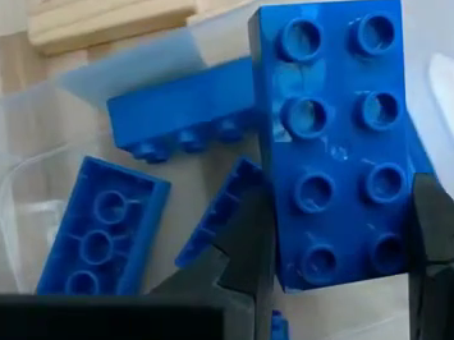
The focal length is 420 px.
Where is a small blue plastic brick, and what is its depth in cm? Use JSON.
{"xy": [96, 258], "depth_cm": 16.1}
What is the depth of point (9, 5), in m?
0.204
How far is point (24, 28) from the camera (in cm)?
20.2
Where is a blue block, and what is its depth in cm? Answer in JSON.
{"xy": [326, 45], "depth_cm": 8.5}
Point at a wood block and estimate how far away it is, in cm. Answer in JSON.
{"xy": [111, 9], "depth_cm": 18.6}
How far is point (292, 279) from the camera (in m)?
0.086
